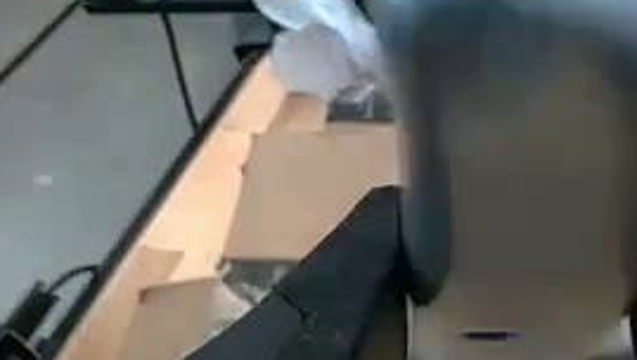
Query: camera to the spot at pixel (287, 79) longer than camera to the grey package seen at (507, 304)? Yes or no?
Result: yes
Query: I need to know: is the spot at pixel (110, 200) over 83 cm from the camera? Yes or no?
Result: yes
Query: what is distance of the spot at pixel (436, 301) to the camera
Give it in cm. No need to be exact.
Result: 10 cm
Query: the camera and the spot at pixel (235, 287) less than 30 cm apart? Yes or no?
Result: no
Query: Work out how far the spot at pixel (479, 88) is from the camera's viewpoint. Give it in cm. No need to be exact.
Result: 6 cm
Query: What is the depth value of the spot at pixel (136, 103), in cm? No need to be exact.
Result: 232 cm
